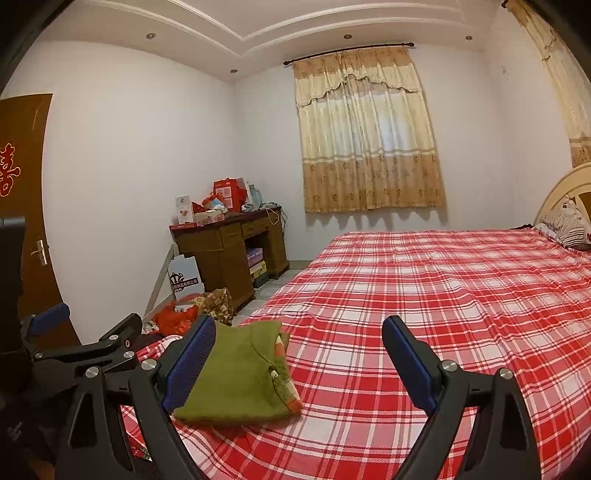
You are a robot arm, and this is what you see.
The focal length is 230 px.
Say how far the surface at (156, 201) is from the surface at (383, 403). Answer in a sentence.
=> From the surface at (156, 201) to the surface at (383, 403) it is 2.03 m.
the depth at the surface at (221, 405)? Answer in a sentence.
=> Judging by eye, the surface at (221, 405) is 0.28 m from the camera.
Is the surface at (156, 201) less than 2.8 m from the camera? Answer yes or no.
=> Yes
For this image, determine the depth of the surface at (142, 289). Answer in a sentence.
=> The camera is separated from the surface at (142, 289) by 1.50 m.
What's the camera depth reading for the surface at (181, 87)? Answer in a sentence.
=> Measured from the camera, the surface at (181, 87) is 1.69 m away.
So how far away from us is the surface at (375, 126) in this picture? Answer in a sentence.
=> The distance from the camera to the surface at (375, 126) is 1.95 m.
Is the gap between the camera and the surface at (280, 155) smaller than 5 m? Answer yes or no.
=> Yes
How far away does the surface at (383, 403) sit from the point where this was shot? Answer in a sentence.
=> Seen from the camera, the surface at (383, 403) lies at a depth of 0.28 m.
